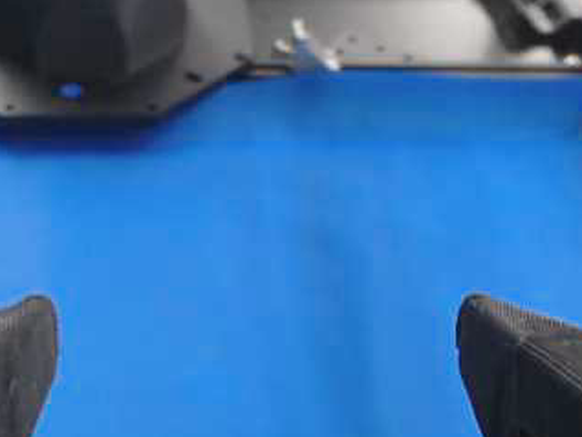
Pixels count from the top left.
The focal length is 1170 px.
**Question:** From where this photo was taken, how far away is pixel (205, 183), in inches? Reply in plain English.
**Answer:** Seen from the camera, pixel (205, 183) lies at a depth of 25.5 in.

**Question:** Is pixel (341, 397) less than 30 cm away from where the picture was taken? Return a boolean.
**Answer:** False

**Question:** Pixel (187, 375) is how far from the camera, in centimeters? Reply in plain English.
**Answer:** Relative to the camera, pixel (187, 375) sits at a depth of 54.2 cm.

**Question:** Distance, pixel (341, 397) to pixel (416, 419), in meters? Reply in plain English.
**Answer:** The 3D distance between pixel (341, 397) and pixel (416, 419) comes to 0.036 m.

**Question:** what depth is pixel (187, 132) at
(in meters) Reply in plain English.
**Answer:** Pixel (187, 132) has a depth from the camera of 0.676 m.

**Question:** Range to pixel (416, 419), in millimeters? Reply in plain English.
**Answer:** The distance between the lens and pixel (416, 419) is 536 mm.

